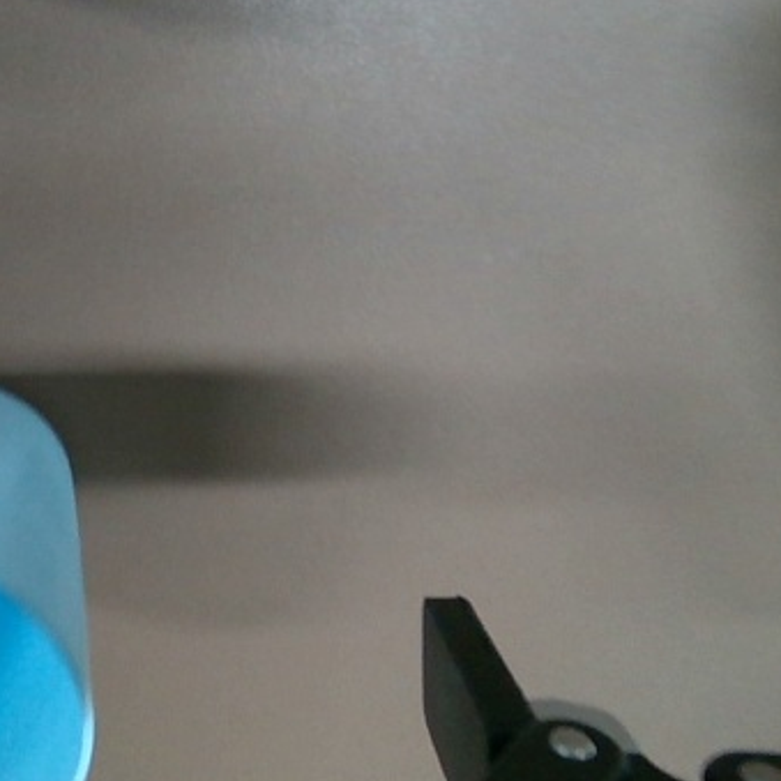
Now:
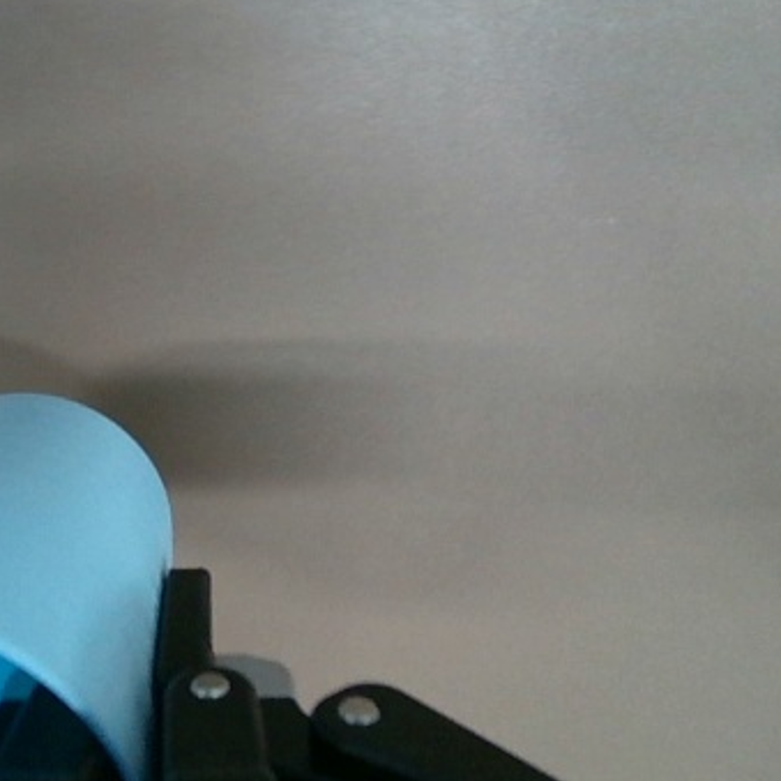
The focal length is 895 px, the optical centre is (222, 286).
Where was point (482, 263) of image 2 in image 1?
[384, 296]
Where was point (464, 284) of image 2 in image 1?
[366, 316]
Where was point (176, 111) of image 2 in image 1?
[70, 148]
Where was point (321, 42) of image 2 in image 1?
[215, 78]
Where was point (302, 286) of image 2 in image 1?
[204, 321]
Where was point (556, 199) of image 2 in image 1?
[455, 231]
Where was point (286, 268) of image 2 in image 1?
[187, 303]
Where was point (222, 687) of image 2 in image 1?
on the gripper
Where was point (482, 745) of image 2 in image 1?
on the gripper
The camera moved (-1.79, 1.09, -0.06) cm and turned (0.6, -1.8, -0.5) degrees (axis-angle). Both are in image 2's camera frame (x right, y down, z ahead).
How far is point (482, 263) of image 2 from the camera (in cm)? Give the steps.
In image 1: (384, 296)
Lens distortion: small
Corrected for the turn = (384, 296) rotated by (-0.6, 1.8, 0.5) degrees = (413, 307)
Parallax in x = 413 - 482 = -69 px
Pixels from centre = 413 - 222 = 191 px
Depth = (focal length * move right - pixels from centre * move ahead) / parallax = (895 * (-1.79) - 191 * (-0.06)) / (-69) = (-1602.05 - (-11.46)) / (-69) = -1590.59 / (-69) = 23.1 cm
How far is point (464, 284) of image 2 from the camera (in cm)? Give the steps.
In image 1: (366, 316)
Lens distortion: small
Corrected for the turn = (366, 316) rotated by (-0.6, 1.8, 0.5) degrees = (395, 327)
Parallax in x = 395 - 464 = -69 px
Pixels from centre = 395 - 222 = 173 px
Depth = (focal length * move right - pixels from centre * move ahead) / parallax = (895 * (-1.79) - 173 * (-0.06)) / (-69) = (-1602.05 - (-10.38)) / (-69) = -1591.67 / (-69) = 23.1 cm
